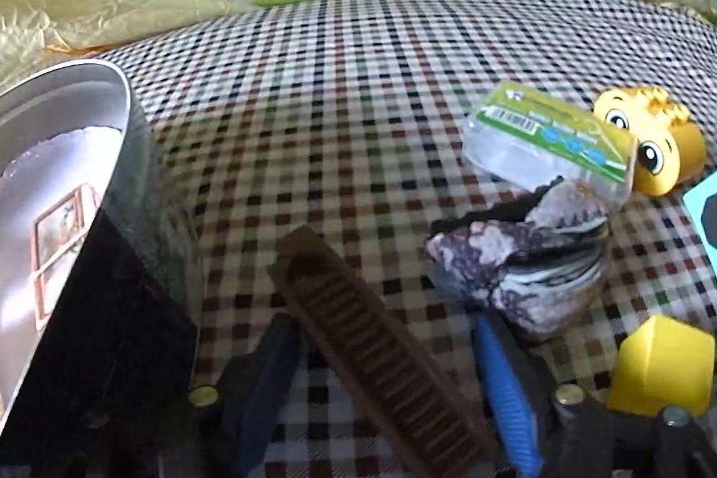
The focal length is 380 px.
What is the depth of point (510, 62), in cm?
24.1
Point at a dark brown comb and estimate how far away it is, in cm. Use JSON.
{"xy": [439, 436], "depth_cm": 9.1}
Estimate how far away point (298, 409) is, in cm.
10.8
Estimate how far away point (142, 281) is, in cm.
9.1
